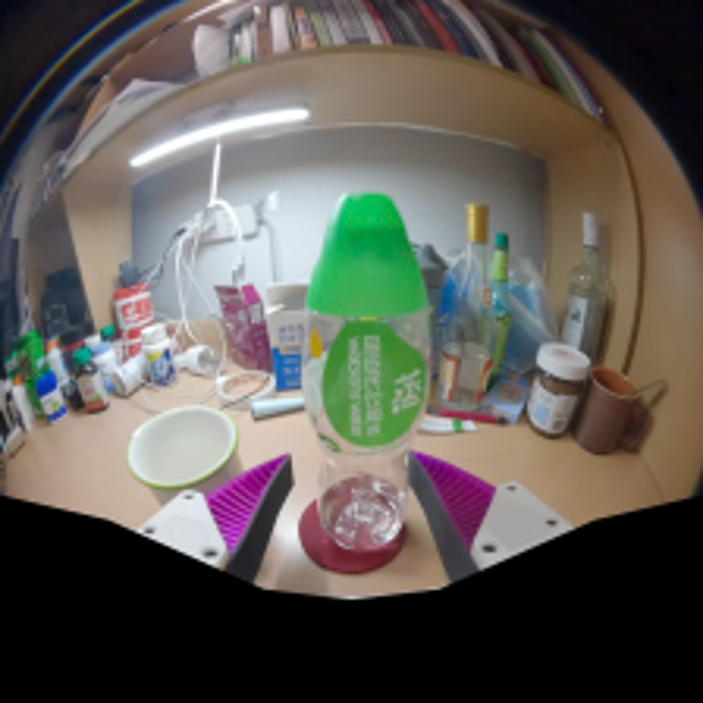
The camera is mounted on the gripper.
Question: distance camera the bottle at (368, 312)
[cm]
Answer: 10.6 cm

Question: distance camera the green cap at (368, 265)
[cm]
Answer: 10.3 cm

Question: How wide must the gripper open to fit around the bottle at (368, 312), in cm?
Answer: 5.7 cm

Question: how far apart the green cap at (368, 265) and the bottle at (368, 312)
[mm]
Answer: 18 mm

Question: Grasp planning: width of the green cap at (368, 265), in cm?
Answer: 3.8 cm

